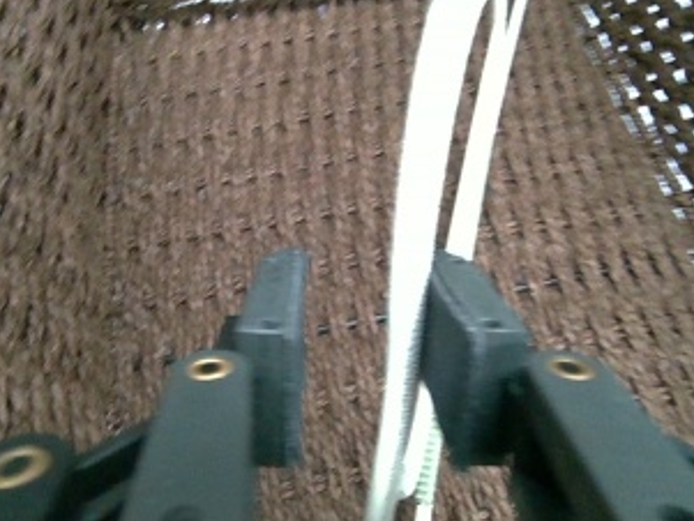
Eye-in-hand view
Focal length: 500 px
Q1. Is the spot at pixel (307,183) or is the woven basket @ (51,215) the farther one from the camera?
A1. The spot at pixel (307,183) is deeper.

Q2. Is the spot at pixel (370,127) located more distant from the camera compared to the spot at pixel (400,376)? Yes or no?
A2. yes

Q3. Which is nearest the camera out of the spot at pixel (632,100) and the spot at pixel (383,346)?
A3. Looks like the spot at pixel (383,346).

Q4. What is the distance between the camera and the spot at pixel (155,190)? Round it.
A4. 22 cm or so.

